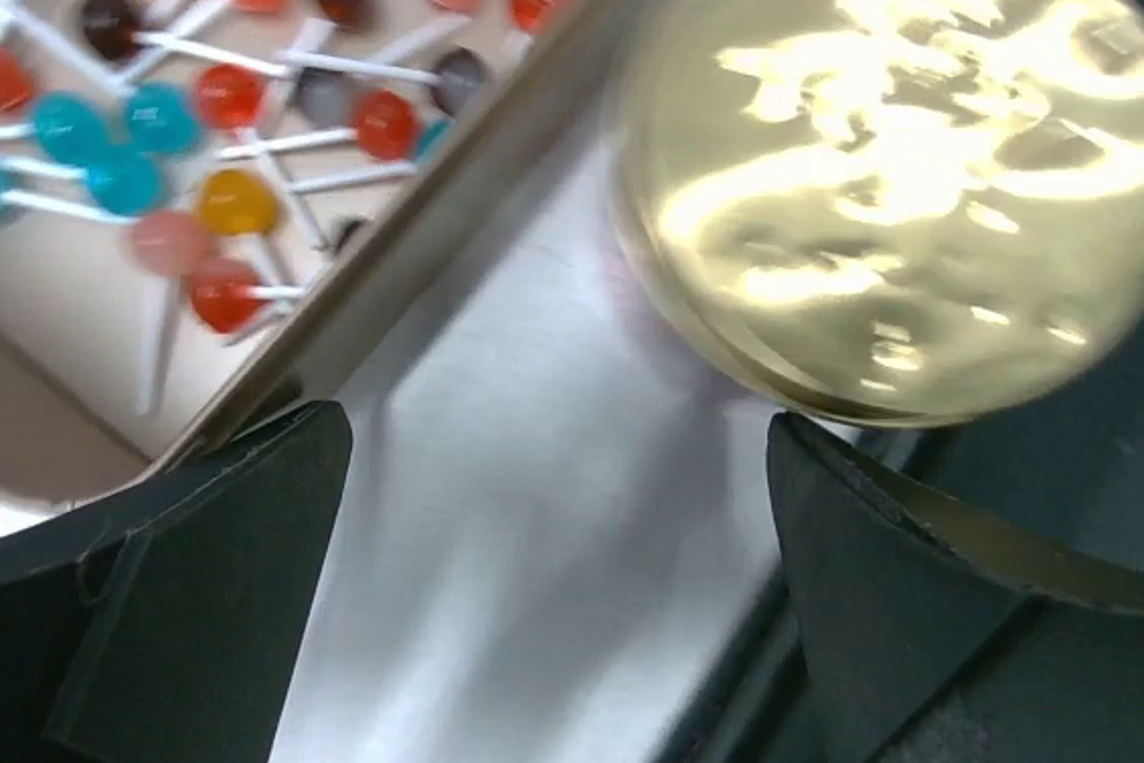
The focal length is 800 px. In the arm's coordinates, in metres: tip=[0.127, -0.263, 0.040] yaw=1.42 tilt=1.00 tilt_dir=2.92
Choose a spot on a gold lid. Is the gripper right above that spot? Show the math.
Gold lid: at (906, 162)
Spot straight below the gripper: (547, 425)
Error right in the picture ~ 0.046 m
Error up in the picture ~ 0.037 m
Picture right, in the arm's axes = (cos(yaw), sin(yaw)) = (cos(1.42), sin(1.42)) = (0.150, 0.989)
Picture up, in the arm's axes = (-sin(yaw), cos(yaw)) = (-0.989, 0.150)
Move = error right * picture right + error up * picture up = 0.046 * (0.150, 0.989) + 0.037 * (-0.989, 0.150) = (-0.030, 0.051) m
New position = tip + move = (0.127, -0.263) + (-0.030, 0.051) = (0.097, -0.212) m
Length of the move = sqrt((-0.030)**2 + 0.051**2) = 0.059 m
Lined up (within 0.02 m)? 0.059 >= 0.02, so no
